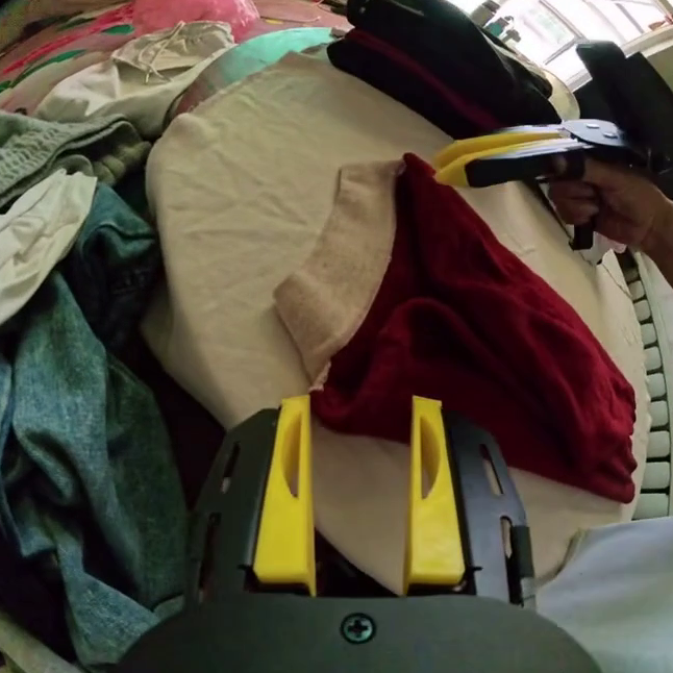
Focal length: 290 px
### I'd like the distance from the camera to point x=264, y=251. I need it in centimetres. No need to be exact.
23

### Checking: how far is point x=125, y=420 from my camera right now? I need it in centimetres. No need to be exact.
18

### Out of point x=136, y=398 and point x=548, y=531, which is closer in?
point x=136, y=398

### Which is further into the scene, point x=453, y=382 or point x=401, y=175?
point x=401, y=175

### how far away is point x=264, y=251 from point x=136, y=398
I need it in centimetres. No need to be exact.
15

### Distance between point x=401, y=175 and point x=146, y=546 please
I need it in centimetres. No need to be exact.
42

